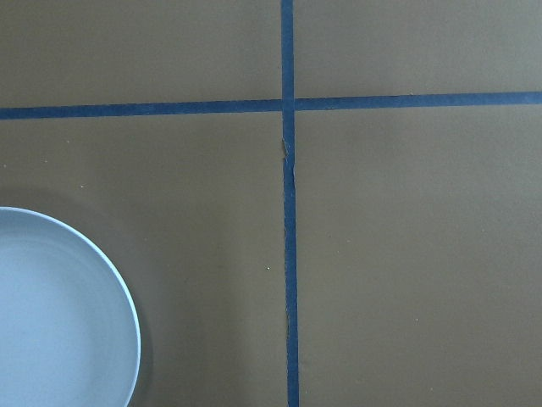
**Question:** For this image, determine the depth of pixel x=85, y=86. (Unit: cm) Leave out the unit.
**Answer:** 33.6

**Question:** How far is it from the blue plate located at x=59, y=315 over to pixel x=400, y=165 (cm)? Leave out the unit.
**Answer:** 32.4

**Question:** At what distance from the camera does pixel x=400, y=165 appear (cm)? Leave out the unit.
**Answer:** 33.4

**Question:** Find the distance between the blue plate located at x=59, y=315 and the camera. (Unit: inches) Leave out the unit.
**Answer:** 13.5

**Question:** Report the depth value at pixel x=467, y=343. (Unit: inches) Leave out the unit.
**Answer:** 13.4

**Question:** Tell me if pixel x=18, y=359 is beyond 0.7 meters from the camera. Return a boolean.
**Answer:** false

